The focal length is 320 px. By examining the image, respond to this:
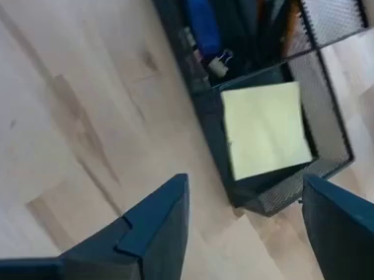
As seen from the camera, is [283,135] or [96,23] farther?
[283,135]

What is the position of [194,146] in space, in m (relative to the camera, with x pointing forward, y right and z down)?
(0.271, 0.008, 0.005)

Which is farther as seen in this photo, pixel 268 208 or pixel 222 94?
pixel 222 94

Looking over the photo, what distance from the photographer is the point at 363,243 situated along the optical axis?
0.221 feet

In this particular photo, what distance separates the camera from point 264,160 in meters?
0.29

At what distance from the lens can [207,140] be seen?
27.4 cm

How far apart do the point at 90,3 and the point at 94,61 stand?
0.141ft

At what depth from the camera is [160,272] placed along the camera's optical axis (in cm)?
7.0

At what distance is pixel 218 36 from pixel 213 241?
0.573 feet

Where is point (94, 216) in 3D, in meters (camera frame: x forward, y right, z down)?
(0.243, -0.066, 0.055)

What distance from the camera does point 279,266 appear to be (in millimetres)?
299

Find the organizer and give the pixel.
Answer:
[252,85]

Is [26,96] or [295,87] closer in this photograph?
[26,96]

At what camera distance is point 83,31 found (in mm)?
241

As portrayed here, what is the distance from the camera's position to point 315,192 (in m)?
0.09

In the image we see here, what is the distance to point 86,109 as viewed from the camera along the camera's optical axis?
0.24 meters

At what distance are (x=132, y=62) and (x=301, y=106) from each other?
0.553 ft
